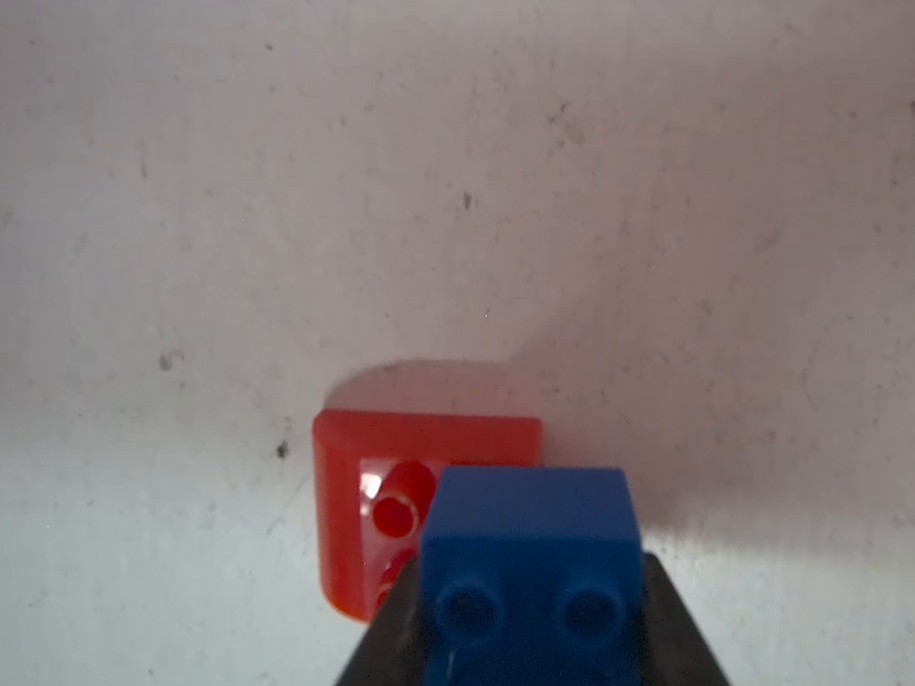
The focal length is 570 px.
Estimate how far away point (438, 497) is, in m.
0.089
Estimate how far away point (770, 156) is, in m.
0.108
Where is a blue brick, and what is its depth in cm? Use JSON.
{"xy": [528, 547], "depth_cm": 7.8}
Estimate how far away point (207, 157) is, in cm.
11.7
